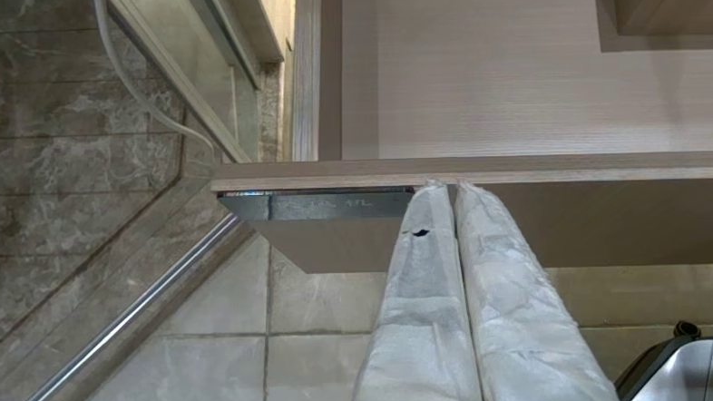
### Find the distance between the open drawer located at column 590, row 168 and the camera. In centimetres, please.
27.6 centimetres

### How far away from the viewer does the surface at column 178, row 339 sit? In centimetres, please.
70.3 centimetres

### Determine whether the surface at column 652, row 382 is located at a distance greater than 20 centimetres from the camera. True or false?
true

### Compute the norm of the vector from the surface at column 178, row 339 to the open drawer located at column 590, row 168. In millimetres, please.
565 millimetres

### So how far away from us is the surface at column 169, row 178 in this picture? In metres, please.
0.746 metres

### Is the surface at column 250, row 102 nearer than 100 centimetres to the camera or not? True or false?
true

